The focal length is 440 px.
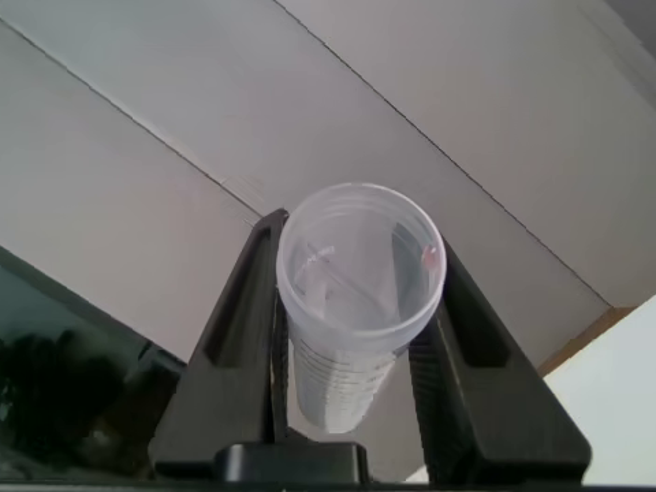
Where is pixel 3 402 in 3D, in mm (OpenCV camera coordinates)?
(-2334, 1127, 3004)

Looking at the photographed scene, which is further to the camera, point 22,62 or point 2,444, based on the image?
point 2,444

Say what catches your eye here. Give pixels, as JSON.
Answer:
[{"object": "clear tube", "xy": [342, 369]}]

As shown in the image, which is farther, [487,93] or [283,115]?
[283,115]

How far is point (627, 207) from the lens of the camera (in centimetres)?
102.9

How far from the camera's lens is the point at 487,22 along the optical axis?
84.7cm

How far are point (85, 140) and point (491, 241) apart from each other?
976 mm

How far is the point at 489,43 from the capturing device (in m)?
0.86

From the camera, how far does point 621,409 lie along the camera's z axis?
13.43 inches

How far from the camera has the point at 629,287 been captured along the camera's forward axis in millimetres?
1148

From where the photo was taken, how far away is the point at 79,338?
3.05 meters

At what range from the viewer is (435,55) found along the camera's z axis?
0.88 metres

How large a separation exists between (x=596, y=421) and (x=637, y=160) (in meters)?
0.85

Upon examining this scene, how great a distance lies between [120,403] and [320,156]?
2.87 meters

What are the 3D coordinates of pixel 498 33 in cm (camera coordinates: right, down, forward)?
(32.2, -40.5, 85.6)

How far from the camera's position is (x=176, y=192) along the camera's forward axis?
1004 millimetres

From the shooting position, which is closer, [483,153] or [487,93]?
[487,93]

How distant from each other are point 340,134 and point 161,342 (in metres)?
0.66
